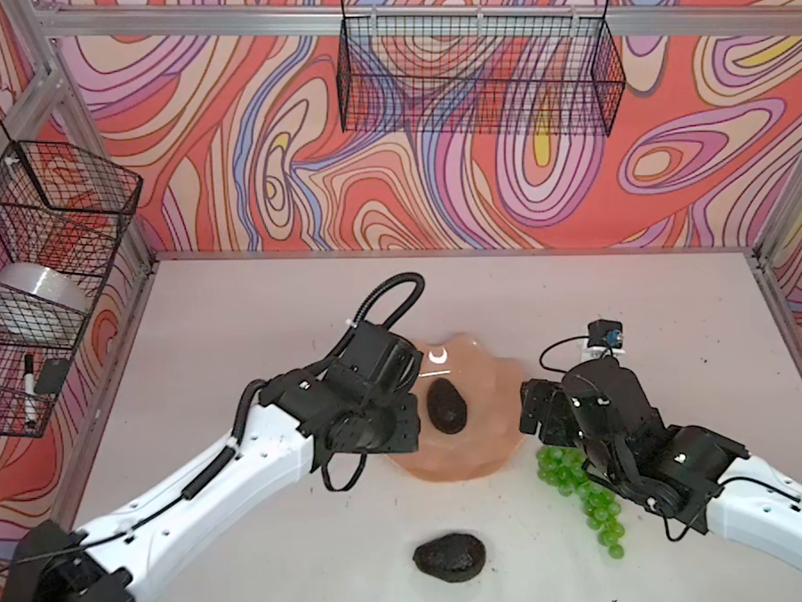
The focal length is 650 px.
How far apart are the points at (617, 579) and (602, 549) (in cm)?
4.2
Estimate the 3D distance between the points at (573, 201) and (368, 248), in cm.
40.0
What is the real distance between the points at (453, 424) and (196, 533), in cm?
52.8
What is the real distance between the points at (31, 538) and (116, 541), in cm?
5.3
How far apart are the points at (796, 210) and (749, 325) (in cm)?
24.2
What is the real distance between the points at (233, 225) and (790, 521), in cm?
102.2
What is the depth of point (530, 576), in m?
0.868
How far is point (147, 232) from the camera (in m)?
1.225
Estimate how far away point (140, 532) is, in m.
0.447
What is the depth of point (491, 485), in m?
0.937
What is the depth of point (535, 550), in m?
0.882
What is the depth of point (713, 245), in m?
1.286
